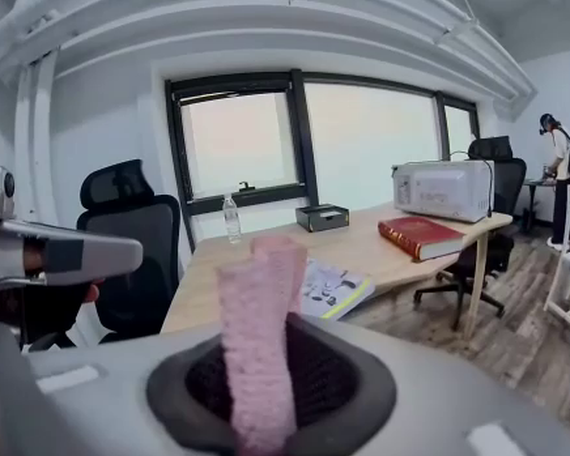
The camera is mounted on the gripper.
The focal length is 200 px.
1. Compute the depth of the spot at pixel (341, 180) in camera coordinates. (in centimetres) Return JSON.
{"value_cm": 157.7}
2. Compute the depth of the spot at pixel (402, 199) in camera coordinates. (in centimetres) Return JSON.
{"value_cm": 97.0}
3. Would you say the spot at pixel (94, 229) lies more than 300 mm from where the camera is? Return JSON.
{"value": true}
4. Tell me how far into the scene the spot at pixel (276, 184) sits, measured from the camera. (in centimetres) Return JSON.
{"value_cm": 145.6}
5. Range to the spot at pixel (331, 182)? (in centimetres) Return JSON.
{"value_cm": 155.3}
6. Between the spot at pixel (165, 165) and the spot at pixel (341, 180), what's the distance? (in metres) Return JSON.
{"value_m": 1.303}
